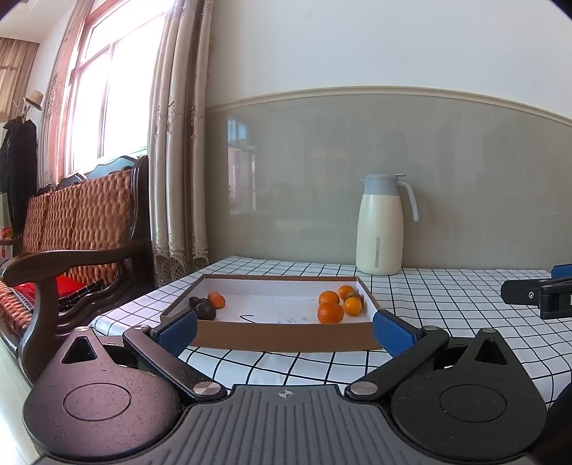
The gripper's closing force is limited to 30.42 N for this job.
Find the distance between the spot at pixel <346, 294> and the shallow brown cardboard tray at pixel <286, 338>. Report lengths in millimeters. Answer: 193
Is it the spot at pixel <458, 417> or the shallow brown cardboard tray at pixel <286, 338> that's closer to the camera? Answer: spot at pixel <458, 417>
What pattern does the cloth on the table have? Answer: It has a grid of thin dark lines on a white background.
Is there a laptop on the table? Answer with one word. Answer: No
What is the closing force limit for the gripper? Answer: 30.42 N
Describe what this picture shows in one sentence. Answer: A dark gripper reaches over a table with a checked cloth, where a shallow tray holding orange and brown round items sits near a cream jug, with a wooden seat and a curtained window to the left.
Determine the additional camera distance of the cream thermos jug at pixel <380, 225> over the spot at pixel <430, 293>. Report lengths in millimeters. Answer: 122
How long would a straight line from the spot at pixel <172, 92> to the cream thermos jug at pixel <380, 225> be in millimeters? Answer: 804
